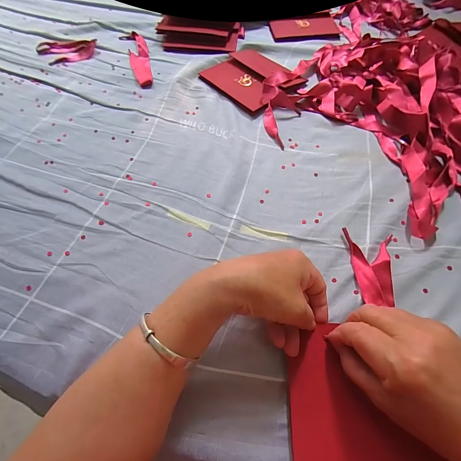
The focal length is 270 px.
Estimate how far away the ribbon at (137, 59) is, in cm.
50.9
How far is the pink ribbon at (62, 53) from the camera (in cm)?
51.0
